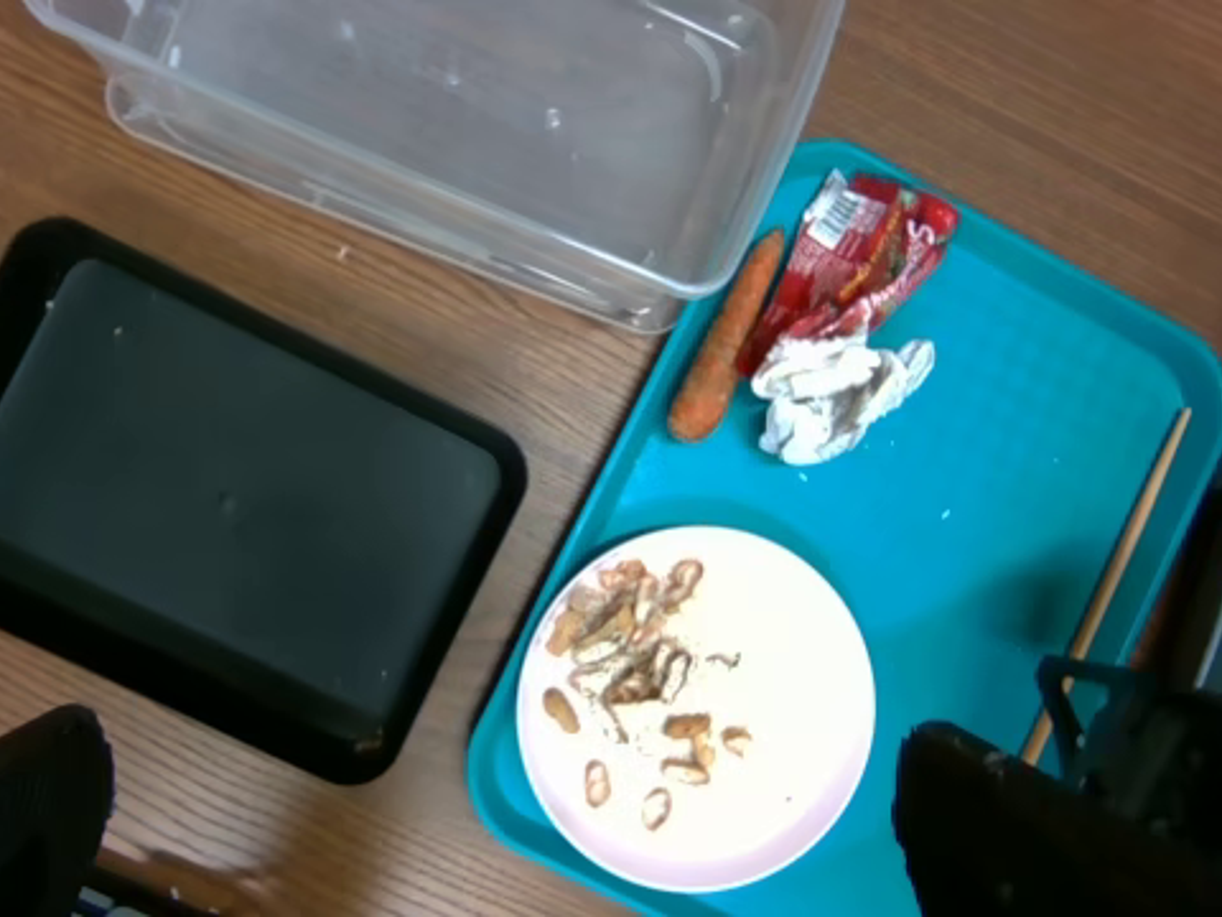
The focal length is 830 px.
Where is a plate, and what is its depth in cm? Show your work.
Position in the image: (767, 612)
Endpoints: (567, 838), (823, 582)
Apparent span = √((823 − 567)² + (838 − 582)²) = 362 px
True span ≈ 18.6 cm
Distance = focal length × true span ÷ apparent span = 830 × 18.6 ÷ 362 = 42.6 cm
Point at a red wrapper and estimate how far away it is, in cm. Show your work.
Position in the image: (874, 233)
Endpoints: (790, 262), (892, 310)
Apparent span = √((892 − 790)² + (310 − 262)²) = 113 px
True span ≈ 5.8 cm
Distance = focal length × true span ÷ apparent span = 830 × 5.8 ÷ 113 = 42.6 cm
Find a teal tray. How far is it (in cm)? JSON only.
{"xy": [958, 520], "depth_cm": 45.5}
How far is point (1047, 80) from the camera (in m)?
0.469
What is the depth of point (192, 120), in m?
0.399
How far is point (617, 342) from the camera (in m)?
0.445
